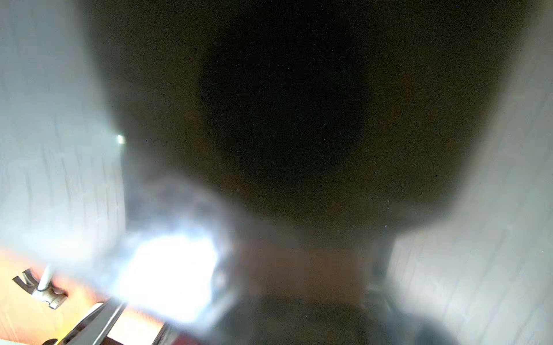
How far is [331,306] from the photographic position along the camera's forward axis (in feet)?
0.238

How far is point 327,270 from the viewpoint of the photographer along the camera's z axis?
21.9 cm

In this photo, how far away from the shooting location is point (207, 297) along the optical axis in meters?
0.254

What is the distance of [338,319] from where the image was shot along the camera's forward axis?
0.066 metres

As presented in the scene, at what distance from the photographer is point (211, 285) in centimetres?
23.1

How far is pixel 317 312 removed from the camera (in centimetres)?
19.9

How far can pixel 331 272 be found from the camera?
0.218 m

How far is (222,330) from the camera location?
0.194 m

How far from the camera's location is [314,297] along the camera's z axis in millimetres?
209
